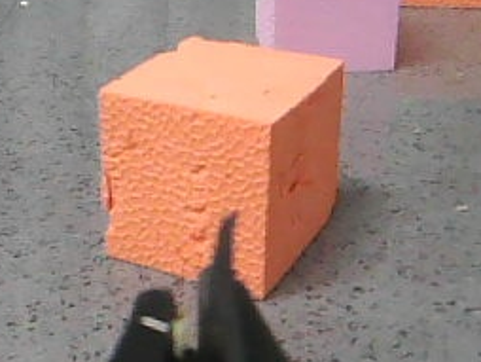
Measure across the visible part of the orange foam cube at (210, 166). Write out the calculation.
Physical size ≈ 8.3 cm
Edge pixels: (103, 161), (338, 173)
Apparent size = √((338 - 103)² + (173 - 161)²) = 235 px
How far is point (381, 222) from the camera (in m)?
0.330
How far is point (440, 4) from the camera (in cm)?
56.3
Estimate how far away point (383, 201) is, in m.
0.343
